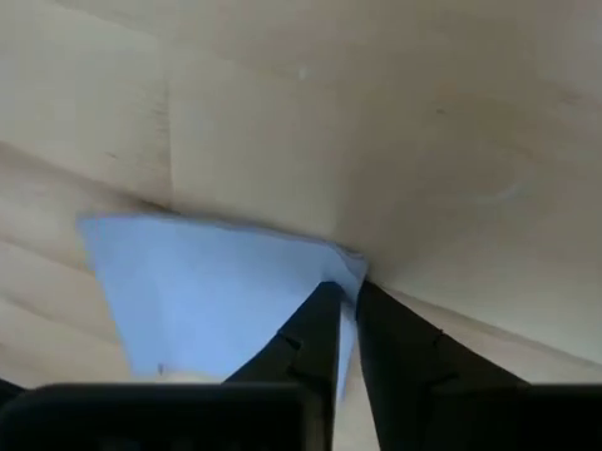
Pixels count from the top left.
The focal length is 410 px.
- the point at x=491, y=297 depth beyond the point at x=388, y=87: 25 mm
